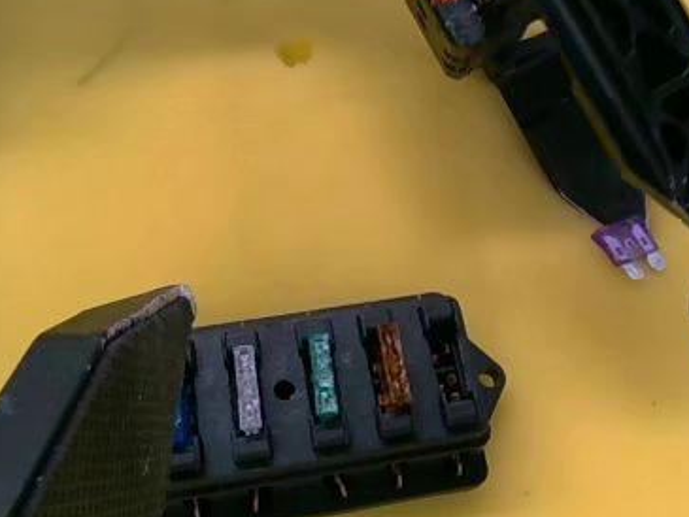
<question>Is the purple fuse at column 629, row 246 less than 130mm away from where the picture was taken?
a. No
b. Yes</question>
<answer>a</answer>
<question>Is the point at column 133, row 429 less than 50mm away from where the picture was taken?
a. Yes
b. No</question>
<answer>b</answer>
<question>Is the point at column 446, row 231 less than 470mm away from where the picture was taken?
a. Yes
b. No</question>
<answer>a</answer>
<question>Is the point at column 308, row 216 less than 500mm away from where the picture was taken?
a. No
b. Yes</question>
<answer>b</answer>
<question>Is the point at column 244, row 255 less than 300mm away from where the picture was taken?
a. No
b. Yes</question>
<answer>b</answer>
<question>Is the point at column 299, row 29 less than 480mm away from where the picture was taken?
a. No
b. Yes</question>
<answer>b</answer>
